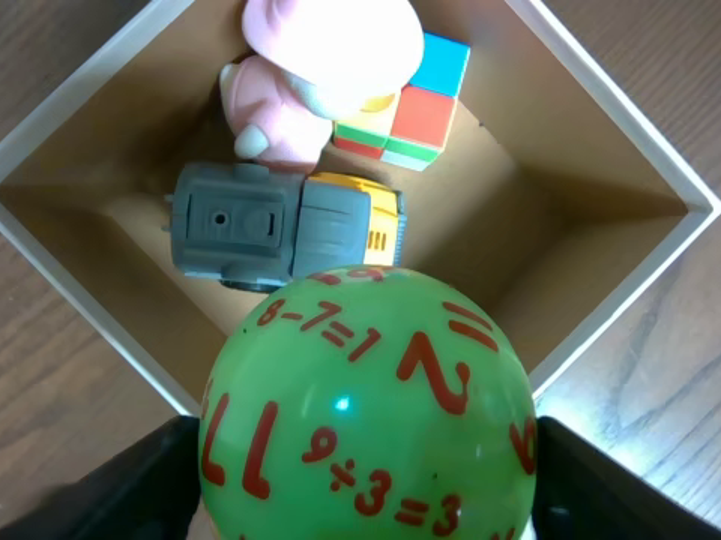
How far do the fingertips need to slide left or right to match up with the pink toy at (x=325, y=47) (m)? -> I'd say 0.011 metres to the left.
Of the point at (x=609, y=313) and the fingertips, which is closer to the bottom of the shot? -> The fingertips are nearer the bottom of the shot than the point at (x=609, y=313).
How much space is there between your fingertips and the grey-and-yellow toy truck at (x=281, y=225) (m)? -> approx 0.113 metres
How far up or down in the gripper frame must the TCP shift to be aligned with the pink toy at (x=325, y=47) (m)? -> The gripper's vertical error to the pink toy at (x=325, y=47), expressed in its own frame, is 0.068 metres up.
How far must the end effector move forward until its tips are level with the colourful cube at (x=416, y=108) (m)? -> 0.150 metres along the approach axis.
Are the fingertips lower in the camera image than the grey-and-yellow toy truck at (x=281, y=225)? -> Yes.
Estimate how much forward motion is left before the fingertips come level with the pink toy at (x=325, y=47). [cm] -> Approx. 11.5 centimetres.
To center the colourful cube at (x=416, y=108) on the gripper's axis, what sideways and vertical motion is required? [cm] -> It's 2.6 centimetres to the right and 4.2 centimetres up.
